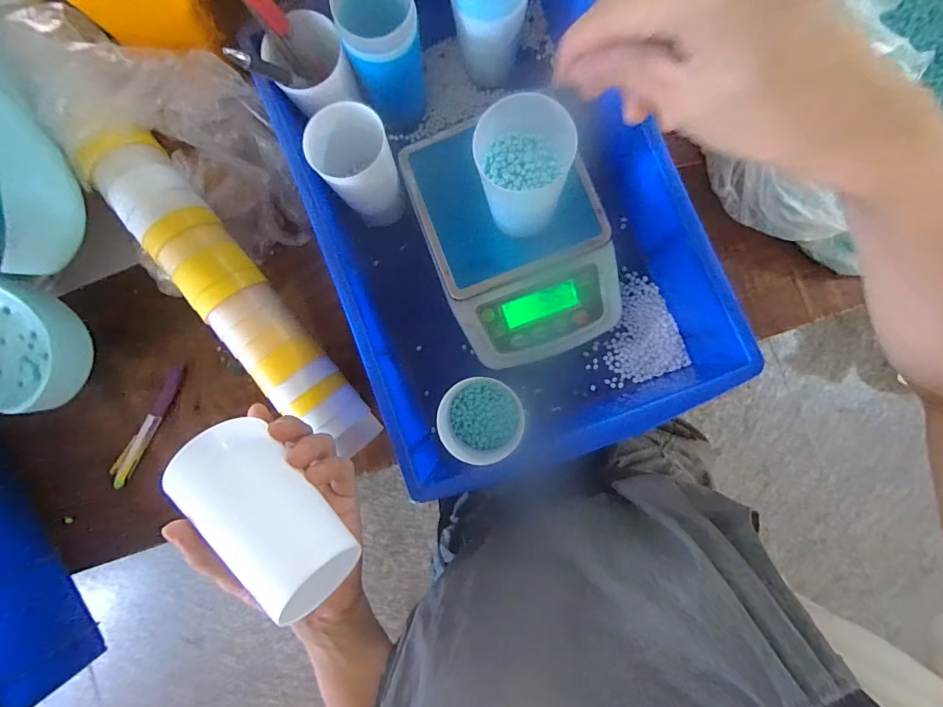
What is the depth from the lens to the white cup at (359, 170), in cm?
38.2
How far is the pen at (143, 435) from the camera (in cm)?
44.0
